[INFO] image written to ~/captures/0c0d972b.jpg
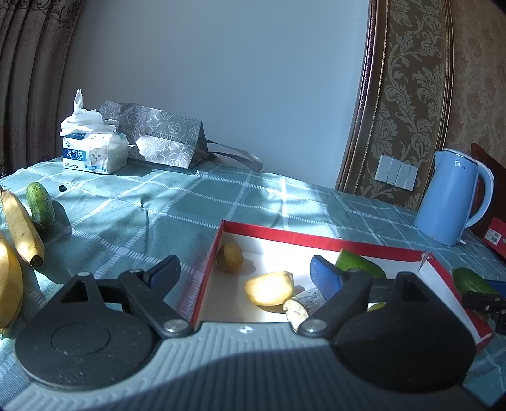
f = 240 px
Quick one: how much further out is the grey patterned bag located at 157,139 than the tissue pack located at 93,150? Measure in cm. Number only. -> 13
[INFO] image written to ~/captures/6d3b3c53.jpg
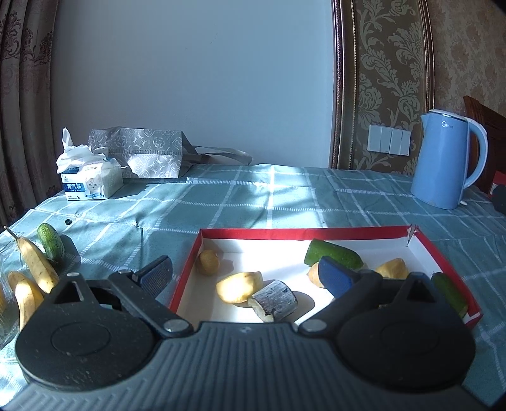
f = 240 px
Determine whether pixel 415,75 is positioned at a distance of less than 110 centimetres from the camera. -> yes
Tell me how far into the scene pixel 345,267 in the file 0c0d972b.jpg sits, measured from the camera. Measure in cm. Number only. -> 23
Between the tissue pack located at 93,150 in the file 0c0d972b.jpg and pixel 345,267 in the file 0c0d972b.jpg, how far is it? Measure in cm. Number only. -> 47
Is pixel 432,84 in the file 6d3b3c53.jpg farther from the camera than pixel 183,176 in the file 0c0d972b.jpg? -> yes
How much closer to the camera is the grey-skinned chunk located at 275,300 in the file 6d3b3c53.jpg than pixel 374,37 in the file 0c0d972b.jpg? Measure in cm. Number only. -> 36
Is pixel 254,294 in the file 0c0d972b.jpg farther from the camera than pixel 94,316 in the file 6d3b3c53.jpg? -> yes
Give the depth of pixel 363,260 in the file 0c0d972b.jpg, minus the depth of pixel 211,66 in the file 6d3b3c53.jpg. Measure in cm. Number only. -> -48
